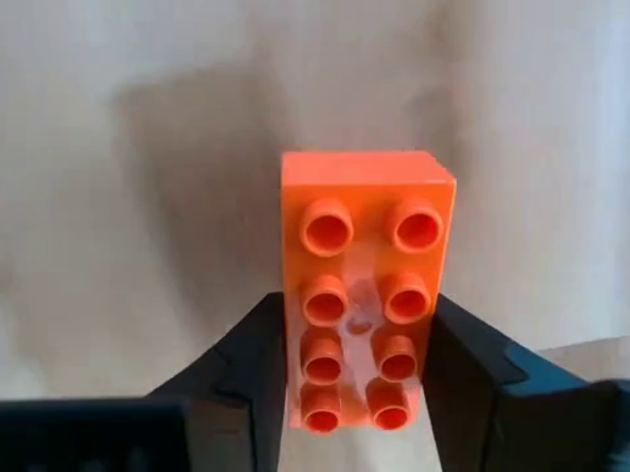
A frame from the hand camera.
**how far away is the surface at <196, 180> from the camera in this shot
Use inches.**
Approximately 4.3 inches.

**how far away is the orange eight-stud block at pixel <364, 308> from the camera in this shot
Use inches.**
Approximately 3.4 inches.

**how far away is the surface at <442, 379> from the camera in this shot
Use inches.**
Approximately 3.2 inches.

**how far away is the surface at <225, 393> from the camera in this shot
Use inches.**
Approximately 2.3 inches.

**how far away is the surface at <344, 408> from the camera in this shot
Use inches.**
Approximately 3.8 inches.

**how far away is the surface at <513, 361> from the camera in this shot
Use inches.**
Approximately 2.7 inches.

